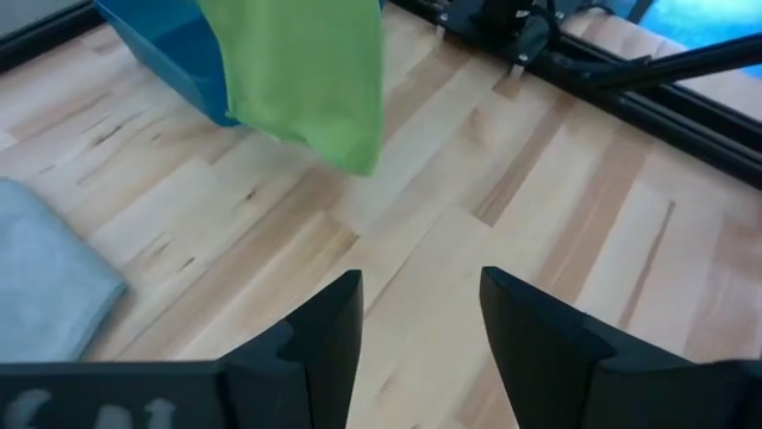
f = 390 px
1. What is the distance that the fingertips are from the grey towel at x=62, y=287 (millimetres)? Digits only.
298
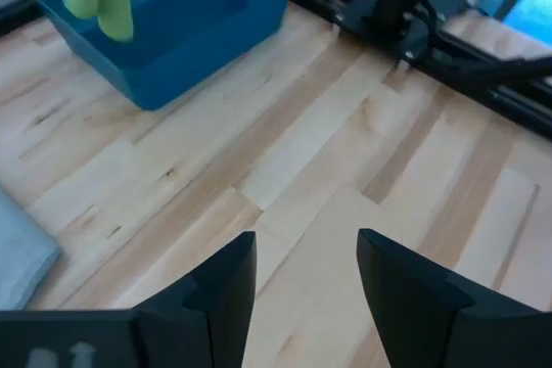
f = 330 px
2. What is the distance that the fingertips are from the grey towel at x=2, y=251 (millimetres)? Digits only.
290
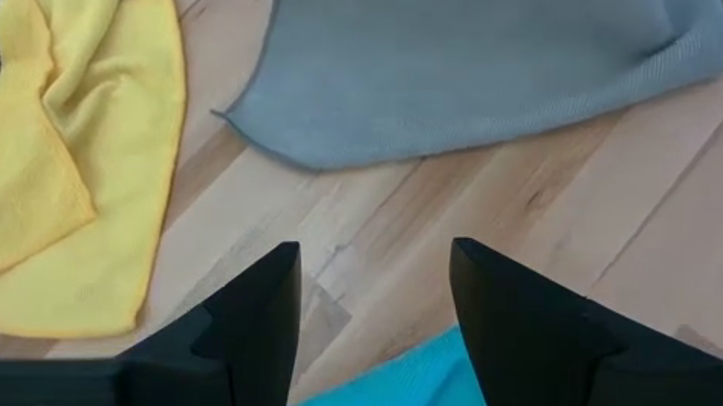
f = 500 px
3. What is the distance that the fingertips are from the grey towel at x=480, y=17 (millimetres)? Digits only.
254
